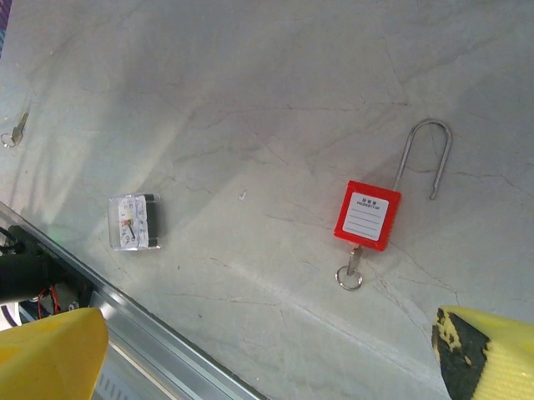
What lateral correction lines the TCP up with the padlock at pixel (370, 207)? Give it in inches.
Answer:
right by 3.0 inches
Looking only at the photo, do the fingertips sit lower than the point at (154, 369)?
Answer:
no
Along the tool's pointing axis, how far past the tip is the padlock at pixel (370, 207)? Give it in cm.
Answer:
approx. 14.6 centimetres
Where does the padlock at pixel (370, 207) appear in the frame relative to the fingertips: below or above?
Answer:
above
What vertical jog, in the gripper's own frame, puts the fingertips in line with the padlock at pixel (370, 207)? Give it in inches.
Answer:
down by 1.5 inches
